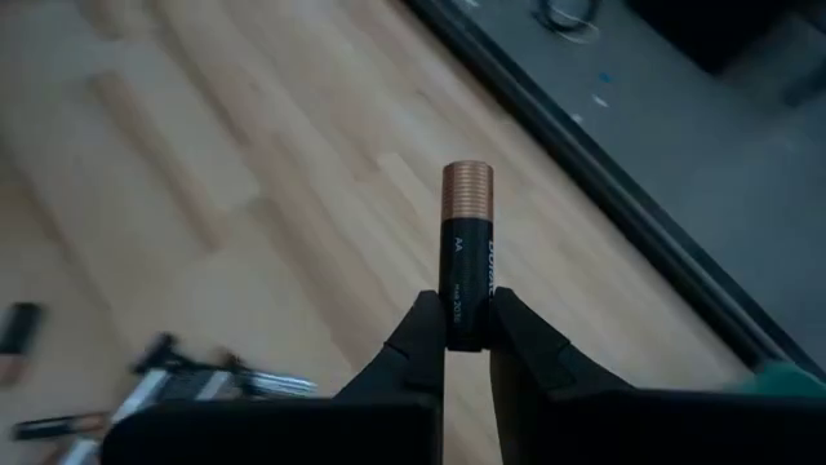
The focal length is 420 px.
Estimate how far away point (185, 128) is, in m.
0.355
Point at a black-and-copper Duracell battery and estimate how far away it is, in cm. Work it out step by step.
Pixel: (466, 258)
Edges: (466, 162), (466, 350)
Size in pixels = 350 - 162 = 188 px
True size ≈ 4.8 cm
Distance from the camera = focal length * true size / size in pixels = 420 * 4.8 / 188 = 10.7 cm
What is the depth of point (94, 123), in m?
0.340
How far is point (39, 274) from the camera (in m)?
0.284
